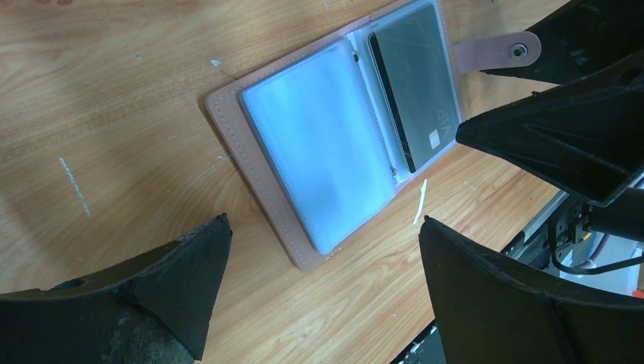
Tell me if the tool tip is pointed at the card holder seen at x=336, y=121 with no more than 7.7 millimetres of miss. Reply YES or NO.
NO
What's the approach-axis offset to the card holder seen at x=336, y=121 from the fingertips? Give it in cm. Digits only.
4.9
